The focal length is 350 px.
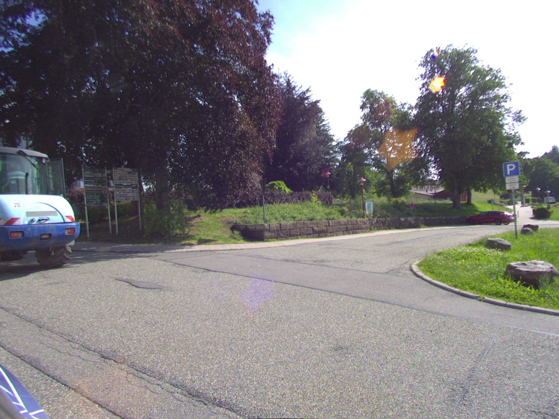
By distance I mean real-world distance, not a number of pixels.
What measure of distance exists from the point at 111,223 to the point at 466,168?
38.8 metres

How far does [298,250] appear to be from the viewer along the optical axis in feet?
39.5

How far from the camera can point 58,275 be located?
765 cm

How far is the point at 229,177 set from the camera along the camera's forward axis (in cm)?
1411

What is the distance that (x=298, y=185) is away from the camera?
58.9 metres

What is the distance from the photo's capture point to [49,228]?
23.4ft

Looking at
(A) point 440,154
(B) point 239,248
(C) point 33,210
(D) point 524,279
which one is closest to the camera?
(D) point 524,279

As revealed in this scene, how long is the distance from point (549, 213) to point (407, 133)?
21.2 m

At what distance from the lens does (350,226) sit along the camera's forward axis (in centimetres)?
2078

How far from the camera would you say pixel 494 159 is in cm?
3854

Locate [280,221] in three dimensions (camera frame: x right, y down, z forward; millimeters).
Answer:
(68, 553, 16734)

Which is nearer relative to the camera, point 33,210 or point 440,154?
point 33,210

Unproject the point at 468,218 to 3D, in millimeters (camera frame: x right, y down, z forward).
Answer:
(20384, 959, 37213)

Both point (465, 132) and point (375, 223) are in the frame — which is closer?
point (375, 223)

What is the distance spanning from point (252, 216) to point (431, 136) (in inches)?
1117

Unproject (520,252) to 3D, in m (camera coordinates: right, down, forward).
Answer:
(6.45, 1.13, 9.22)

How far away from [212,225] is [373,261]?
9.27m

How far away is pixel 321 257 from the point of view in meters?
10.2

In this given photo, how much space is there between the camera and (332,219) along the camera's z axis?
20245mm

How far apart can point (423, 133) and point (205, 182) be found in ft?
101

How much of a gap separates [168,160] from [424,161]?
115ft

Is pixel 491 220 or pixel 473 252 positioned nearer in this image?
pixel 473 252

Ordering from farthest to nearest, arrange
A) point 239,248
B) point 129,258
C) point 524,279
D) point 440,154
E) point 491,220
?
point 440,154
point 491,220
point 239,248
point 129,258
point 524,279
